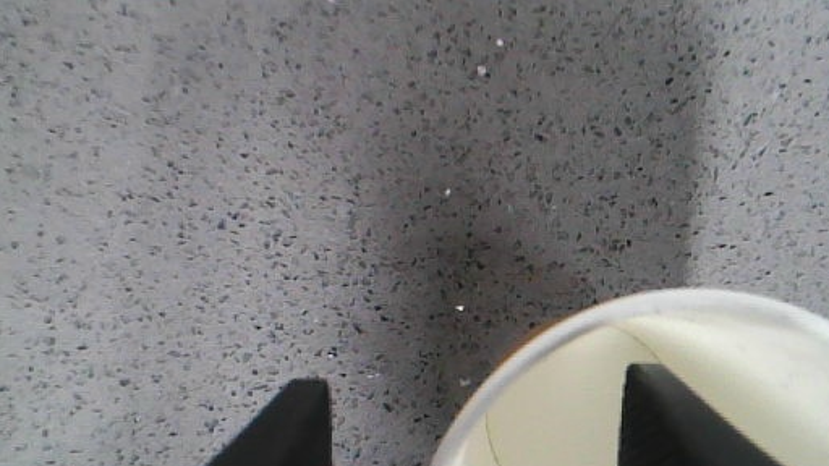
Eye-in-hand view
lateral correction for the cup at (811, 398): Right: 6.1 cm
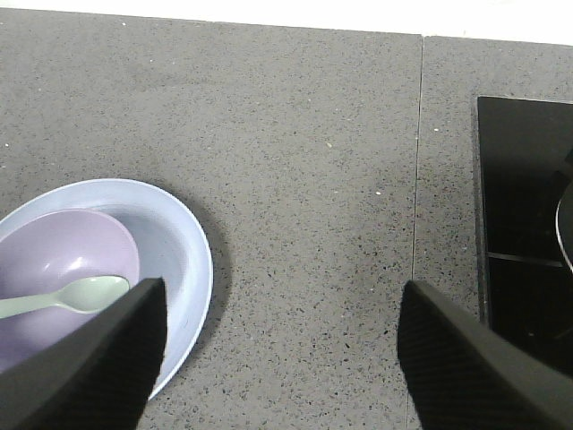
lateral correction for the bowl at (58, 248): Left: 20.4 cm
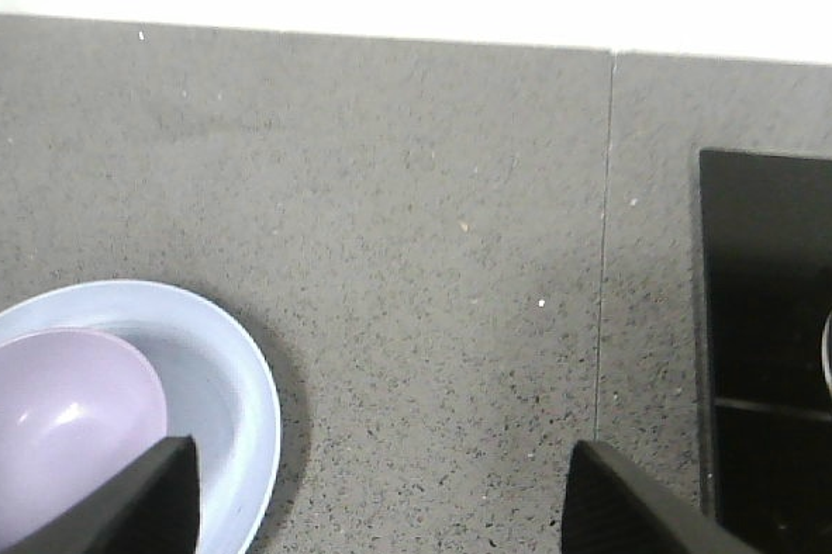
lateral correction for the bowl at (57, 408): Left: 18.6 cm
